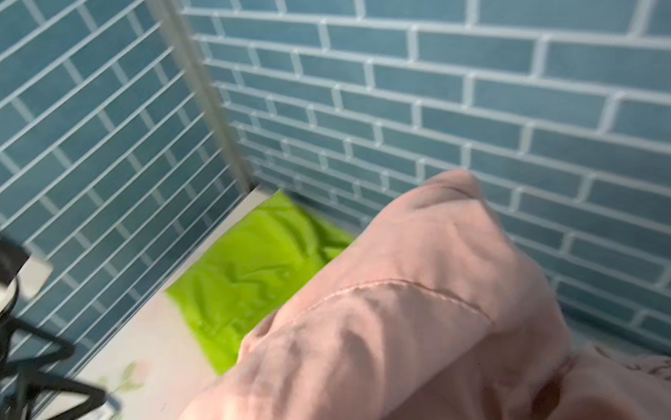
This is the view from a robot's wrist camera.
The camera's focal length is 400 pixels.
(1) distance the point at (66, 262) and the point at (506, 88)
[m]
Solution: It comes to 0.696 m.
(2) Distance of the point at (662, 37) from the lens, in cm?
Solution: I'd say 34.9 cm.
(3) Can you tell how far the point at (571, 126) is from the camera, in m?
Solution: Close to 0.431 m.
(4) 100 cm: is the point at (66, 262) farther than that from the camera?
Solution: no
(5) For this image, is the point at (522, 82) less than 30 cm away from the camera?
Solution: no
